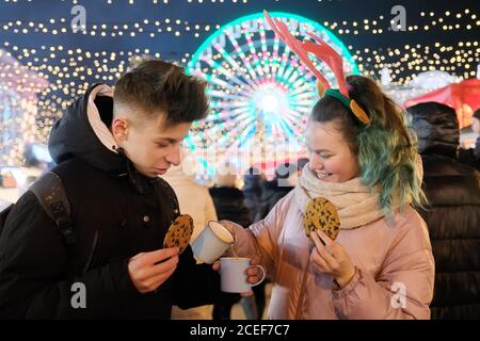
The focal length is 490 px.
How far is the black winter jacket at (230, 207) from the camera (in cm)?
340.4
